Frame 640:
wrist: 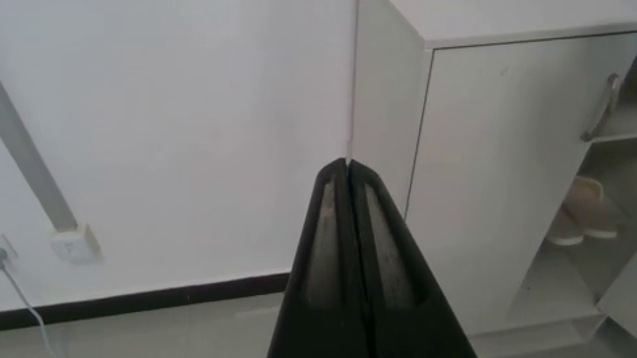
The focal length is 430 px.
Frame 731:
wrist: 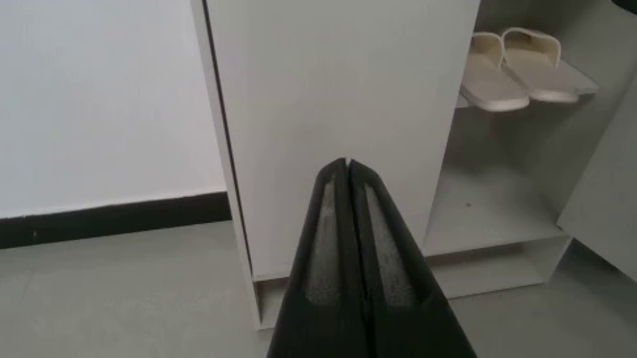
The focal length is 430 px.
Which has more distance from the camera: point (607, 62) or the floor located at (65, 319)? the floor located at (65, 319)
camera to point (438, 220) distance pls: 69.4 cm
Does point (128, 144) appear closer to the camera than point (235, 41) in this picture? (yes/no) no
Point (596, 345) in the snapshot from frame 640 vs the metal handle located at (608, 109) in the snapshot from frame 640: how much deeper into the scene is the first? 50.9 cm
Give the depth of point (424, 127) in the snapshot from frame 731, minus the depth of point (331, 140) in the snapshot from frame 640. -36.6 cm
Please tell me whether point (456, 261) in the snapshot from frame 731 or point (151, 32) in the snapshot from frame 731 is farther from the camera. point (456, 261) in the snapshot from frame 731
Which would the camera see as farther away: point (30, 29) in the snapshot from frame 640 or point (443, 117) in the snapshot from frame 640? point (30, 29) in the snapshot from frame 640
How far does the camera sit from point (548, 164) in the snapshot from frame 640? 57.6 cm
